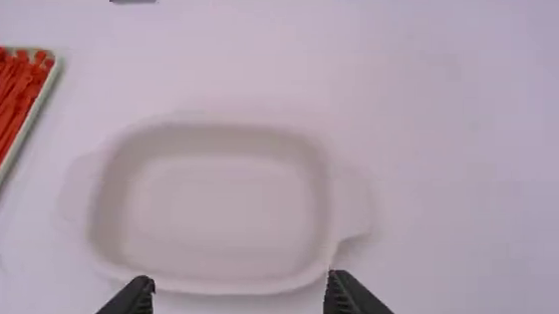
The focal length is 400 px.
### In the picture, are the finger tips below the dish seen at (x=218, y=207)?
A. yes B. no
A

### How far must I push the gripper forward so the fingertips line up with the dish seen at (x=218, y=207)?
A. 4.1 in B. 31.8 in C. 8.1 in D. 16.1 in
C

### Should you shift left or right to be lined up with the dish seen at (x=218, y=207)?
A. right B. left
B

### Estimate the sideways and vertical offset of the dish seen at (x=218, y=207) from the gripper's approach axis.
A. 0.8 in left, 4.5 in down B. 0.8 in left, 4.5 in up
A

